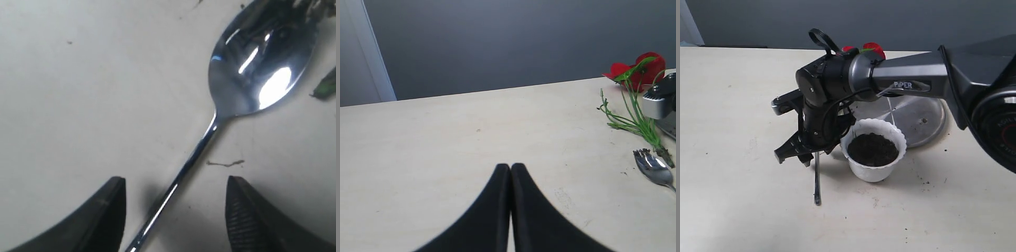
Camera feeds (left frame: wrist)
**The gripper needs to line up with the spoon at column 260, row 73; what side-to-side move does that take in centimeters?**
right: 3.7 cm

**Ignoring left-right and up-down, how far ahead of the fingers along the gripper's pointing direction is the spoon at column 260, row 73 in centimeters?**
~2.1 cm

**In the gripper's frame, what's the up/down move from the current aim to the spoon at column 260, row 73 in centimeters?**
up: 5.0 cm

